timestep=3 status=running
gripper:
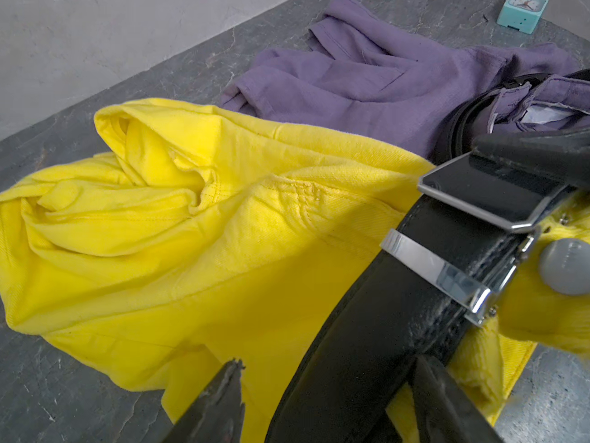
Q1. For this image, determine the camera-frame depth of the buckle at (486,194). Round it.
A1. As far as I can tell, the buckle at (486,194) is 9 cm from the camera.

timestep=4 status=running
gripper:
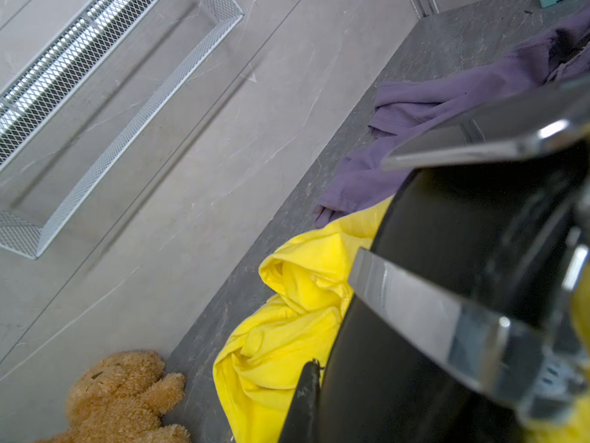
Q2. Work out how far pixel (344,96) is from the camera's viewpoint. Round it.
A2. Pixel (344,96) is at a depth of 69 cm.

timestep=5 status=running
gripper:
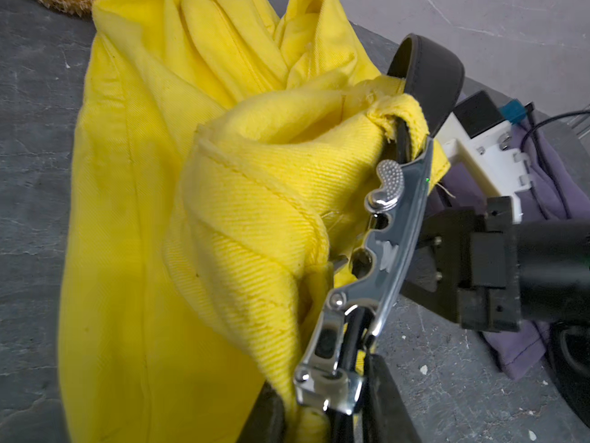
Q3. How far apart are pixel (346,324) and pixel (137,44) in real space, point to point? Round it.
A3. From pixel (346,324) to pixel (137,44) it is 28 cm.

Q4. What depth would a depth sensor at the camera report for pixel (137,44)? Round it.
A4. Seen from the camera, pixel (137,44) lies at a depth of 26 cm.

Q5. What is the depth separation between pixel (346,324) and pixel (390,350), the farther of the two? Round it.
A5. The offset in depth of pixel (390,350) relative to pixel (346,324) is 17 cm.

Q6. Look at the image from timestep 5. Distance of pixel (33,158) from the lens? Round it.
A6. Pixel (33,158) lies at roughly 23 cm from the camera.

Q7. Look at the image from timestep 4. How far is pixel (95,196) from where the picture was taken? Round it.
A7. The picture puts pixel (95,196) at a depth of 55 cm.

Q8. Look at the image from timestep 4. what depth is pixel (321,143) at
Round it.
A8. The range from the camera to pixel (321,143) is 69 cm.

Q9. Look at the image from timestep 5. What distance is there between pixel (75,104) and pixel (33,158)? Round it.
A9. Straight-line distance, pixel (75,104) to pixel (33,158): 5 cm.

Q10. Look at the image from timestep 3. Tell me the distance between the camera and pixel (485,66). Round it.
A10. Pixel (485,66) appears at a camera distance of 34 cm.

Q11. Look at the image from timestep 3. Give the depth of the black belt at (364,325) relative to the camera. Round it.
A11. The camera is separated from the black belt at (364,325) by 10 cm.

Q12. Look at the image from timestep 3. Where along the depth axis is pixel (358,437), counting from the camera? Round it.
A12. Pixel (358,437) appears at a camera distance of 9 cm.

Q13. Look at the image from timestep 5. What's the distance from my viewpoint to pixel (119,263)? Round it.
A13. Pixel (119,263) lies at roughly 20 cm from the camera.

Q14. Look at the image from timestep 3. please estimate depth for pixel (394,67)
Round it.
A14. The range from the camera to pixel (394,67) is 40 cm.

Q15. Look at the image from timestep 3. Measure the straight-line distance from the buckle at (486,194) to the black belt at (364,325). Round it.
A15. The vector from the buckle at (486,194) to the black belt at (364,325) has a length of 6 cm.

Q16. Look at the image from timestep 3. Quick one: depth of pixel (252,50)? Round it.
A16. From the lens, pixel (252,50) is about 51 cm away.

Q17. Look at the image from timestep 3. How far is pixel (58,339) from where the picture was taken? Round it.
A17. The camera sees pixel (58,339) at a depth of 31 cm.

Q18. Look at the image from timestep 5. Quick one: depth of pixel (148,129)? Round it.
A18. Looking through the camera, pixel (148,129) is about 24 cm away.

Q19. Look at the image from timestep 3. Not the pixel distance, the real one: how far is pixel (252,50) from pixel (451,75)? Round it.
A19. The Euclidean distance from pixel (252,50) to pixel (451,75) measures 33 cm.

